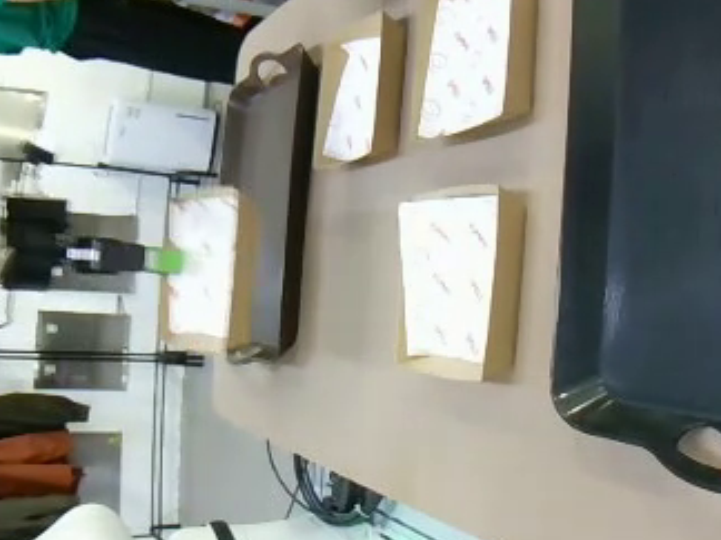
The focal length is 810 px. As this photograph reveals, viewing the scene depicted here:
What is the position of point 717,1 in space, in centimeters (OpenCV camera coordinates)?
(20.7, -16.7, 43.3)

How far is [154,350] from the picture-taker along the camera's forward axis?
4.15 m

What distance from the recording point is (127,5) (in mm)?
2726

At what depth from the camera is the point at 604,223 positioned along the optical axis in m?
0.50

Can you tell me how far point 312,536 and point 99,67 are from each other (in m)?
3.48

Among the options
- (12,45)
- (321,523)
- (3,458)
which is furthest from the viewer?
(3,458)

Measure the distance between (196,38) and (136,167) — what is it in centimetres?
133.1

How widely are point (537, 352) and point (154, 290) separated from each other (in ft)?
12.43

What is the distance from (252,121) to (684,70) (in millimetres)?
768

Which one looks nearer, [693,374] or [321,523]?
[693,374]

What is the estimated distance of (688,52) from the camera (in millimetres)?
451

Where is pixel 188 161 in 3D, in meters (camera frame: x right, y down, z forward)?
(-0.893, -0.575, 4.120)

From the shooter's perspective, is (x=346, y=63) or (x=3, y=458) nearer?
(x=346, y=63)

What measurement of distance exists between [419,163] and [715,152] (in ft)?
1.11

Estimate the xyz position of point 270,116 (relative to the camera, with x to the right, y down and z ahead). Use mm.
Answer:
(-122, -207, 1074)

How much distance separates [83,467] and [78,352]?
0.60 m

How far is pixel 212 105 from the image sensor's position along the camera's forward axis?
13.968ft

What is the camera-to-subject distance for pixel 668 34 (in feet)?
1.53

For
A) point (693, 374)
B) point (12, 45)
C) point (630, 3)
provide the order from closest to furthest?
point (693, 374)
point (630, 3)
point (12, 45)

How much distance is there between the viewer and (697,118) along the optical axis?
442 millimetres

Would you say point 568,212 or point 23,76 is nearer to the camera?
point 568,212

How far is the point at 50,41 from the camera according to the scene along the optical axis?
2.62 metres

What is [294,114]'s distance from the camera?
3.155 ft
